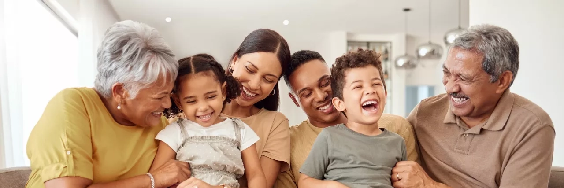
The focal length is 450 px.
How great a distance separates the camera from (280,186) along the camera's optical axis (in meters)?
2.16

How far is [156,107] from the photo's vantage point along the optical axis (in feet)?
5.47

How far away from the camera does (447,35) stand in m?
4.75

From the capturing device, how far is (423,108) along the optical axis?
221 cm

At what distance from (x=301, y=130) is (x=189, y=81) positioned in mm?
717

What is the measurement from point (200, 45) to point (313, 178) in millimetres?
9164

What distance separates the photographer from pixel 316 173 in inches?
70.5

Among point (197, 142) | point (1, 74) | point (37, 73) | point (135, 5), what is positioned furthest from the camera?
point (135, 5)

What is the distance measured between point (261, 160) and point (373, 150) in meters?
0.52

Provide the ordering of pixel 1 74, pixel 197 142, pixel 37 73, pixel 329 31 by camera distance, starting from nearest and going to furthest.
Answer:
pixel 197 142, pixel 1 74, pixel 37 73, pixel 329 31

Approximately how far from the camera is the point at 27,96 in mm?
4273

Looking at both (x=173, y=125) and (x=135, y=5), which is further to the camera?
(x=135, y=5)

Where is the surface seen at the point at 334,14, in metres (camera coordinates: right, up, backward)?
(0.91, 1.38, -7.82)

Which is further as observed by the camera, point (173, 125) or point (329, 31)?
point (329, 31)

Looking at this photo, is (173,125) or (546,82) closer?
(173,125)

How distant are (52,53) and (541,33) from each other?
4970 millimetres

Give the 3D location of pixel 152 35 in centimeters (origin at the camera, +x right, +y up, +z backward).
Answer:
(-48, 22, -167)

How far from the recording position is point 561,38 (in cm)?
347

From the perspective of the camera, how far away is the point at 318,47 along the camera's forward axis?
10.8 m

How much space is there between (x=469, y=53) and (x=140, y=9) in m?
6.67

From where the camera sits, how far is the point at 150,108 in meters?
1.65

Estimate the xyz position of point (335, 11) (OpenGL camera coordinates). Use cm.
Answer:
(91, 139, -759)

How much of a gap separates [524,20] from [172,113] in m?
3.12
